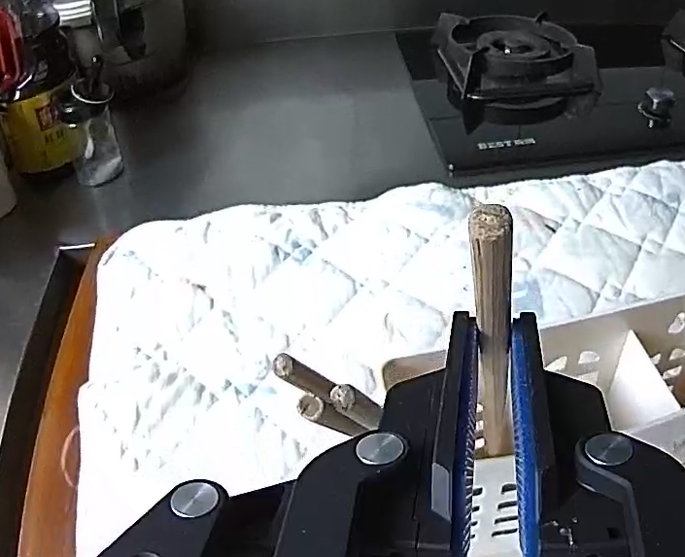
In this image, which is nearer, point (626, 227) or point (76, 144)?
point (626, 227)

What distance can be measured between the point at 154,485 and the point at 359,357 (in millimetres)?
179

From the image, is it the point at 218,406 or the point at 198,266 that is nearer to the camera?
the point at 218,406

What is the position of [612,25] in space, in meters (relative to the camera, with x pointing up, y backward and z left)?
(0.478, -0.979, -0.502)

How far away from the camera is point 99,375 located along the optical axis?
44.7cm

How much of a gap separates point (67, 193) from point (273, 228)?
0.304 m

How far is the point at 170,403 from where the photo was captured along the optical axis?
0.425m

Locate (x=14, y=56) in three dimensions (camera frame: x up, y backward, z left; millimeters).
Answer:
(230, -596, 403)

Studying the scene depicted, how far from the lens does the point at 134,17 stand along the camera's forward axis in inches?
28.50

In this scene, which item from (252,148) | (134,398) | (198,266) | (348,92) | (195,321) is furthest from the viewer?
(348,92)

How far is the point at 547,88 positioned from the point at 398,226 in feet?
1.199

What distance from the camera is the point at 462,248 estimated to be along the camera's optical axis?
1.705 ft

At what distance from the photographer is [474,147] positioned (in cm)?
68.5

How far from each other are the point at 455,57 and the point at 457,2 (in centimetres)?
24.6

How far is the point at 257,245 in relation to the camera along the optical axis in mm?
546

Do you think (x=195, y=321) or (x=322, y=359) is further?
(x=195, y=321)

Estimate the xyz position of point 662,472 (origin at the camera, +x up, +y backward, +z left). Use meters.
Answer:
(-0.028, -0.070, -0.041)

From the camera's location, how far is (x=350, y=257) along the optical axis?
0.526 metres

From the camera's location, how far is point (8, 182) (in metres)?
0.653

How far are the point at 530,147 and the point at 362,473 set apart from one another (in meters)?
0.664

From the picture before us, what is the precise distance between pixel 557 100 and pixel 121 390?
2.156 ft

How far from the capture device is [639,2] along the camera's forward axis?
95.3cm

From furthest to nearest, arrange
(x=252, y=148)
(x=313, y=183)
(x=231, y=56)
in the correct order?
1. (x=231, y=56)
2. (x=252, y=148)
3. (x=313, y=183)
